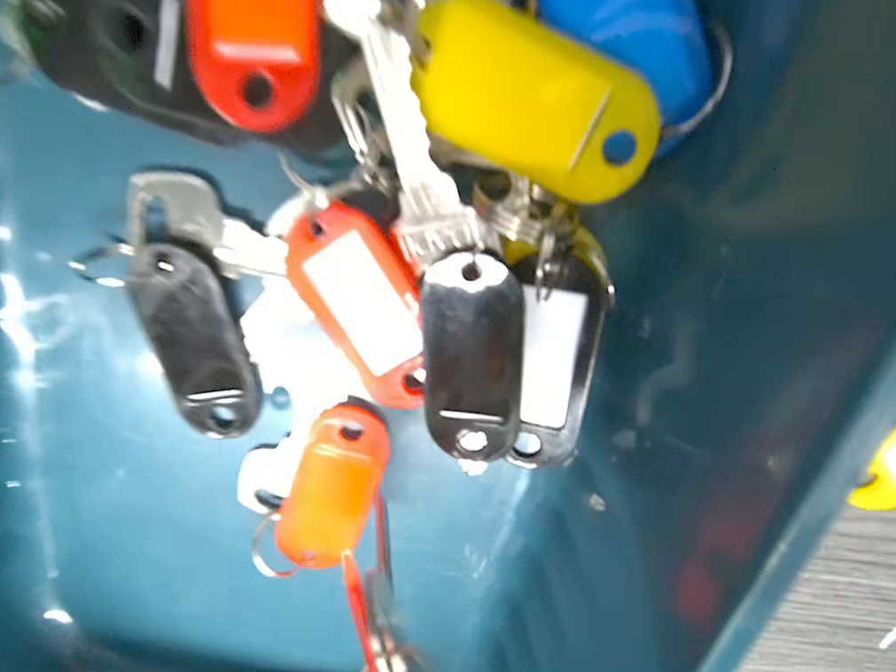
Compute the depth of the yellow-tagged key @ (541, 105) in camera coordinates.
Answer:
Close to 10.1cm.
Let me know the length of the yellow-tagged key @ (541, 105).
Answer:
Looks like 4.2cm.
